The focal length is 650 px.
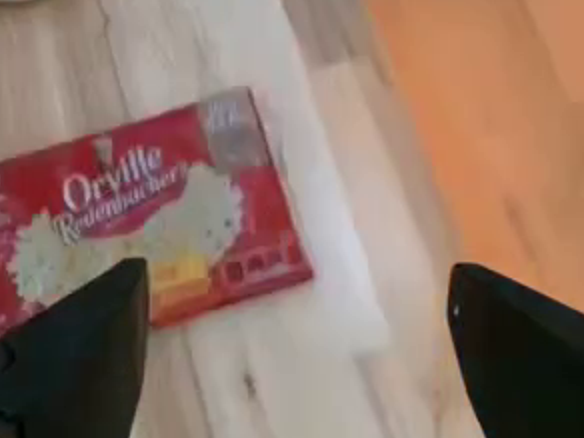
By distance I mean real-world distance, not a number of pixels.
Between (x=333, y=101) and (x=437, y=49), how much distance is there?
0.066 m

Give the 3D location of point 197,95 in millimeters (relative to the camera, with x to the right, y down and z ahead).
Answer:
(-52, -67, 346)

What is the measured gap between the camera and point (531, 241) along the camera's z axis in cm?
34.4

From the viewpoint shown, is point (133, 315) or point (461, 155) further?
point (461, 155)

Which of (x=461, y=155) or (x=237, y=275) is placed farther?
(x=461, y=155)

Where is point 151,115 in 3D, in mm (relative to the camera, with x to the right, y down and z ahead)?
(-76, -56, 342)

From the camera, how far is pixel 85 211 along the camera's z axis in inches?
12.41

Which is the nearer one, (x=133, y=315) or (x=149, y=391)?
(x=133, y=315)

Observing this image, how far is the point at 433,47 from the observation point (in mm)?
360

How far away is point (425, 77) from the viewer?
0.312m

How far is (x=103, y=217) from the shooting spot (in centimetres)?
31.5

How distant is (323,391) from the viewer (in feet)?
1.056

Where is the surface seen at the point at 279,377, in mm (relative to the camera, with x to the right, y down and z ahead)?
(-7, 76, 322)

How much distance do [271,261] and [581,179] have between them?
17.0 cm

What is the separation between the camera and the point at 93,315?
83mm

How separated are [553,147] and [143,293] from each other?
0.998 feet

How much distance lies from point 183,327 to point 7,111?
0.491ft

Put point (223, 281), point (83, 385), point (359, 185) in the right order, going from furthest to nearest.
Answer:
point (359, 185)
point (223, 281)
point (83, 385)

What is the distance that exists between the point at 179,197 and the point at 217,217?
0.070 ft

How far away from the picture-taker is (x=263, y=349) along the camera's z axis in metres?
0.323

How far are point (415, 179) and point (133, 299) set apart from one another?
270 mm

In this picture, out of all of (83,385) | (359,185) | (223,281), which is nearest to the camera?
(83,385)

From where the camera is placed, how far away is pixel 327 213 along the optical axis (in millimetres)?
339
